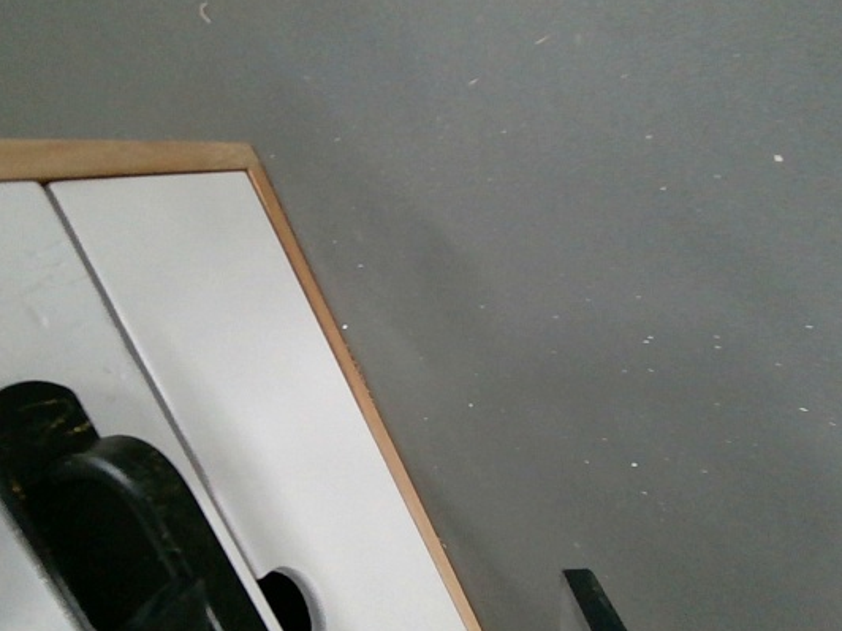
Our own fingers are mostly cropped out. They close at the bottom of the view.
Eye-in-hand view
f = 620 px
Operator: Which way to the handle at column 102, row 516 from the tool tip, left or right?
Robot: left
